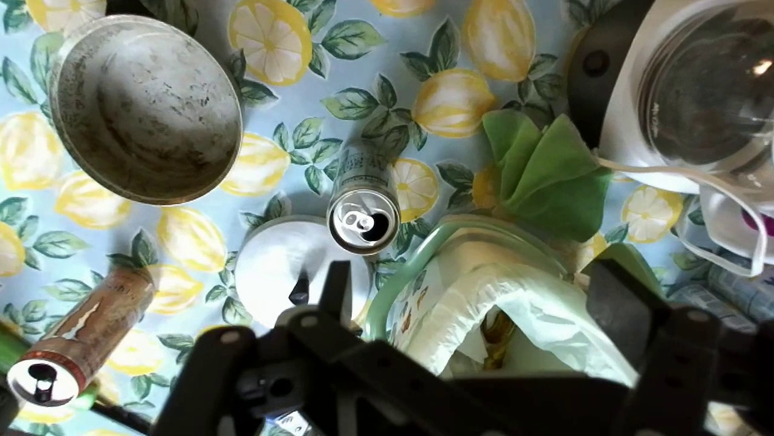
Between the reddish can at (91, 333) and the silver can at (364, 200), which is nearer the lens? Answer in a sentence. Between the silver can at (364, 200) and the reddish can at (91, 333), the one more in the foreground is the silver can.
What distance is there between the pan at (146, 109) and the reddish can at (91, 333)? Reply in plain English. Straight-line distance, the pan at (146, 109) to the reddish can at (91, 333): 21.7 centimeters.
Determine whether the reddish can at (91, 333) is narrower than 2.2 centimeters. No.
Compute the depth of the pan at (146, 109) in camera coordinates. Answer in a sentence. The camera is separated from the pan at (146, 109) by 43.3 centimeters.
